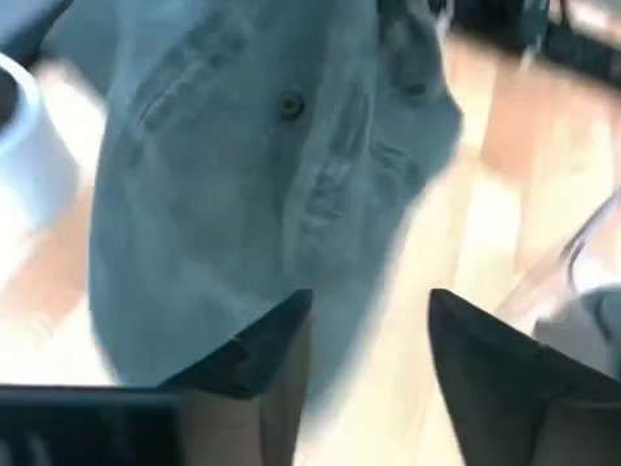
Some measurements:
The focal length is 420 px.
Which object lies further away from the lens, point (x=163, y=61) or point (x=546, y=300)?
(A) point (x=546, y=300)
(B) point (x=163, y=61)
A
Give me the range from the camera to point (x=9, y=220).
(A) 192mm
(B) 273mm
B
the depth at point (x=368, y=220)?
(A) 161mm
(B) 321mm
A
